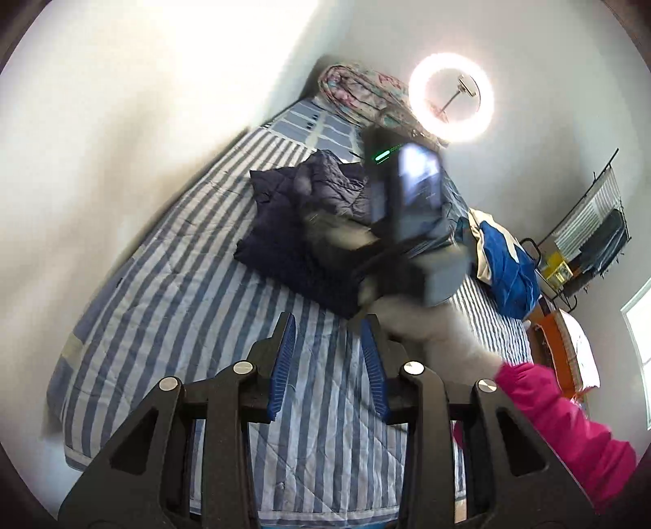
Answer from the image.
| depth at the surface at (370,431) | 23.7 cm |
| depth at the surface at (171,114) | 21.7 cm |
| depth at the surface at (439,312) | 16.1 cm |
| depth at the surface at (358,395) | 26.2 cm |
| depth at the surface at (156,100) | 17.5 cm |
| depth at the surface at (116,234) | 21.6 cm |
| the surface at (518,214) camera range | 169.8 cm |
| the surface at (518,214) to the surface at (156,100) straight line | 242.3 cm |
